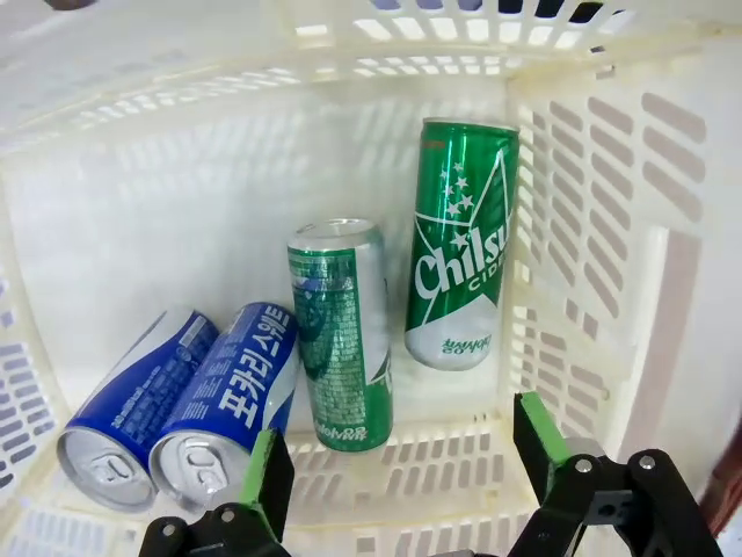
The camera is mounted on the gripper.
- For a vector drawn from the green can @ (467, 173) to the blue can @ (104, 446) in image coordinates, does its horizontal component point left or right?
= left
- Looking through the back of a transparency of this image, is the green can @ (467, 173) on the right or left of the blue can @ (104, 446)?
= left
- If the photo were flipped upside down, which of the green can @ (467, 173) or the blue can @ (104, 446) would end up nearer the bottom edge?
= the green can
